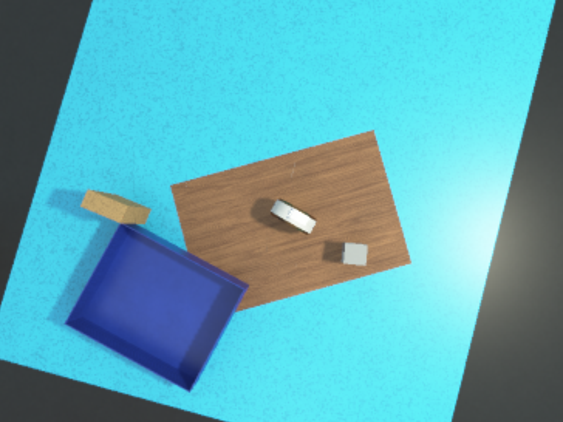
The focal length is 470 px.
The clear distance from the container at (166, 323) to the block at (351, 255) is 185 mm.
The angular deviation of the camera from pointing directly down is 4°.
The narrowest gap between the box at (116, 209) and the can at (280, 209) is 238 mm.
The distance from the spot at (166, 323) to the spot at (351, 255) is 385 mm.
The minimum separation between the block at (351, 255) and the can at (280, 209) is 65 mm.
